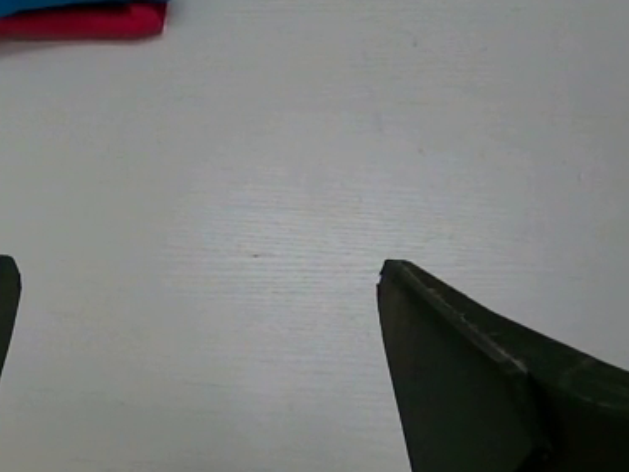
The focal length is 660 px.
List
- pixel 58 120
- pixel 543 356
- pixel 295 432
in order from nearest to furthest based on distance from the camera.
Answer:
1. pixel 543 356
2. pixel 295 432
3. pixel 58 120

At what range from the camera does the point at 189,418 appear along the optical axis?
0.354 m

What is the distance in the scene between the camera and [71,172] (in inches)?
15.34

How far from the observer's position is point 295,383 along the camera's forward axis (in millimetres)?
362

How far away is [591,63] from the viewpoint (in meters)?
0.422

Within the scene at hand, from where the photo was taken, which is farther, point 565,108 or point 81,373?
point 565,108

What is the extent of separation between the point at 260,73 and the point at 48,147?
14.2cm

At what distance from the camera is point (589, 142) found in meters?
0.407

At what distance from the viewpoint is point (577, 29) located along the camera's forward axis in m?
0.428

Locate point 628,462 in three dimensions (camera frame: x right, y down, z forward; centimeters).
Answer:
(2.7, 2.0, 6.4)

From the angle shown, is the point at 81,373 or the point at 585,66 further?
the point at 585,66

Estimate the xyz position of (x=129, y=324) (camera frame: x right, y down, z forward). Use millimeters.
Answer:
(-104, 50, 366)

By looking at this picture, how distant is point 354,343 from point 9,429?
19.5cm

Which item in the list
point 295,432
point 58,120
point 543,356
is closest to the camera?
point 543,356

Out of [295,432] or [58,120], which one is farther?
[58,120]

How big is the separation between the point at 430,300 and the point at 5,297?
0.088m

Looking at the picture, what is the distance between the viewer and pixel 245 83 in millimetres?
411

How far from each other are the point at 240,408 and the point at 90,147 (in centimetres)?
18.1

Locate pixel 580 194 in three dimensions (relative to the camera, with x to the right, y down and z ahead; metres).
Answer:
(0.149, -0.024, 0.398)

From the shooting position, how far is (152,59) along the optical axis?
413 millimetres

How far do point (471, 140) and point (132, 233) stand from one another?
20.7 centimetres

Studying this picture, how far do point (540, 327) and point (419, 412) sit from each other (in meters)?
0.270

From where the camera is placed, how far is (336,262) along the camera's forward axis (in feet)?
1.250
